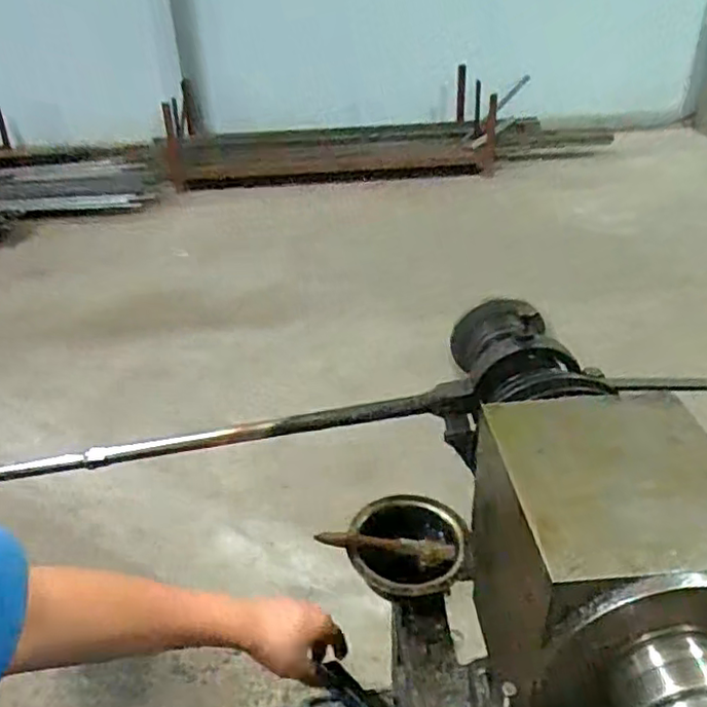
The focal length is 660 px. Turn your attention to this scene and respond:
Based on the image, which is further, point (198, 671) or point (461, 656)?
point (198, 671)

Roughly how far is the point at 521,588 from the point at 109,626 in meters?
0.310

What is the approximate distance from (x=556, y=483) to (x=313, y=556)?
4.595 feet

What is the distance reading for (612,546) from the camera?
0.403 metres

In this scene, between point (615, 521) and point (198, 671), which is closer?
point (615, 521)

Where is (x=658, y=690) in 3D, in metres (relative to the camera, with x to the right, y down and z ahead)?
(0.173, 0.191, 0.372)

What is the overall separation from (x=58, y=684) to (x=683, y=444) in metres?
1.438

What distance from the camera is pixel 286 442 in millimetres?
1941

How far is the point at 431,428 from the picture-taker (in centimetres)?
178.6

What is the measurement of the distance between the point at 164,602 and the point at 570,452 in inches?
13.01

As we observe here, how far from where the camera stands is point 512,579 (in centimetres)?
50.7

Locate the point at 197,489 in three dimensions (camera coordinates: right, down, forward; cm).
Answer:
(-45.8, 40.0, 193.3)

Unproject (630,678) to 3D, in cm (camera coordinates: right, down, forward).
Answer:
(16.3, 19.1, 38.7)

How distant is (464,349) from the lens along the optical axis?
734mm

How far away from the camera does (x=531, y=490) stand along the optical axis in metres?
0.444

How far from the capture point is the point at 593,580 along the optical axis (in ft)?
1.243

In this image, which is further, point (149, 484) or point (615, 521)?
point (149, 484)

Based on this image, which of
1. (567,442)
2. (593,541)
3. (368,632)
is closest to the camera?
(593,541)

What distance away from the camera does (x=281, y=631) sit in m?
0.582

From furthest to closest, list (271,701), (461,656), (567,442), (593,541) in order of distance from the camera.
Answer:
(271,701) → (461,656) → (567,442) → (593,541)

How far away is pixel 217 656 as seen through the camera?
1.433 meters

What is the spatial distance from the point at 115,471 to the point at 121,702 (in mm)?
687

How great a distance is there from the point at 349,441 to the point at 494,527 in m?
1.371
